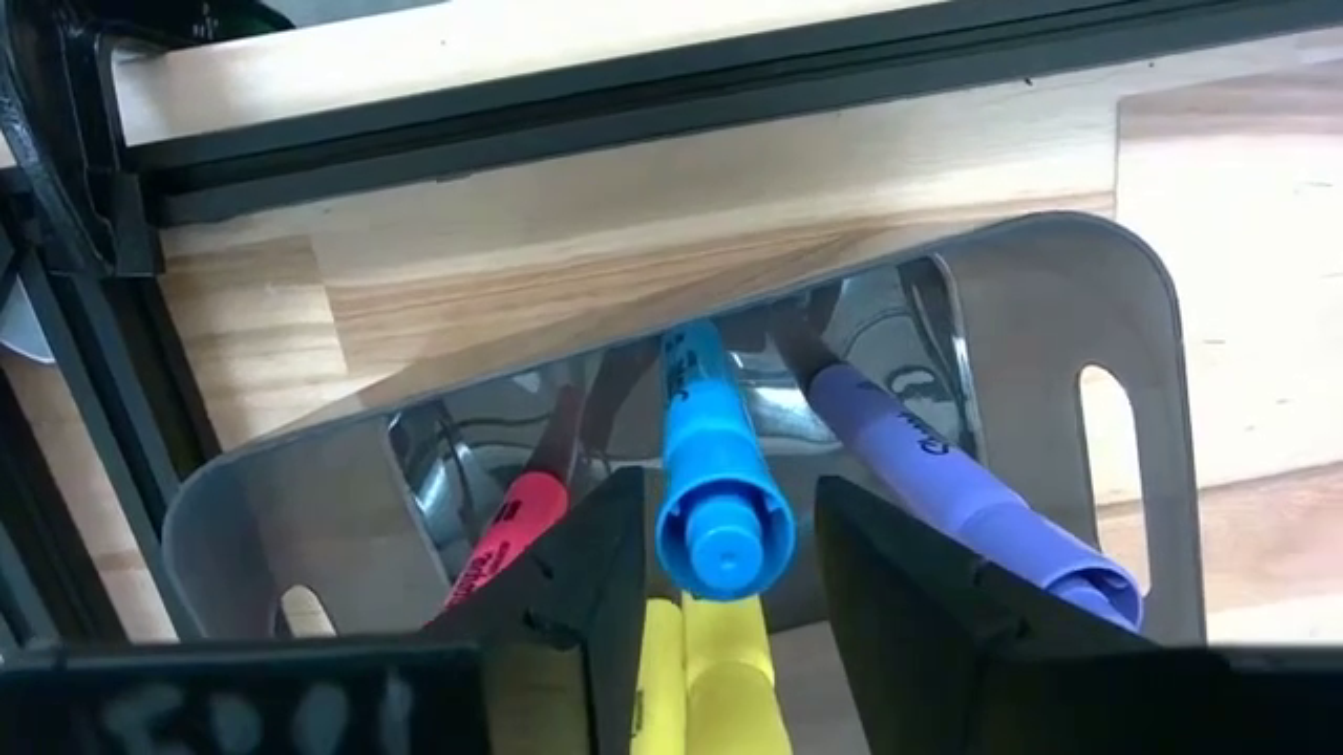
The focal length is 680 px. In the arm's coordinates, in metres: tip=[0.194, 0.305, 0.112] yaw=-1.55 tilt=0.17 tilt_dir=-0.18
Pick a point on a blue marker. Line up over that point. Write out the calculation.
Blue marker: at (725, 535)
Going straight down, the gripper lands at: (740, 502)
Error right in the image: about -0.005 m
Error up in the image: about 0.006 m (measured parallel to the ground, though from here the point appears below the landing spot)
Image right, in the arm's axes = (cos(yaw), sin(yaw)) = (cos(-1.55), sin(-1.55)) = (0.021, -1.000)
Image up, in the arm's axes = (-sin(yaw), cos(yaw)) = (1.000, 0.021)
Move = error right * image right + error up * image up = -0.005 * (0.021, -1.000) + 0.006 * (1.000, 0.021) = (0.006, 0.005) m
New position = tip + move = (0.194, 0.305) + (0.006, 0.005) = (0.200, 0.310) m
Distance to move = sqrt(0.006^2 + 0.005^2) = 0.008 m
Already lined up (within 0.02 m)? 0.008 < 0.02, so yes
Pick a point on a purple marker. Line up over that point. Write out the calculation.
Purple marker: at (953, 493)
Going straight down, the gripper lands at: (740, 502)
Error right in the image: about 0.039 m
Error up in the image: about -0.002 m
Image right, in the arm's axes = (cos(yaw), sin(yaw)) = (cos(-1.55), sin(-1.55)) = (0.021, -1.000)
Image up, in the arm's axes = (-sin(yaw), cos(yaw)) = (1.000, 0.021)
Move = error right * image right + error up * image up = 0.039 * (0.021, -1.000) + (-0.002) * (1.000, 0.021) = (-0.001, -0.039) m
New position = tip + move = (0.194, 0.305) + (-0.001, -0.039) = (0.193, 0.266) m
Distance to move = sqrt((-0.001)^2 + (-0.039)^2) = 0.039 m
Already lined up (within 0.02 m)? 0.039 >= 0.02, so no
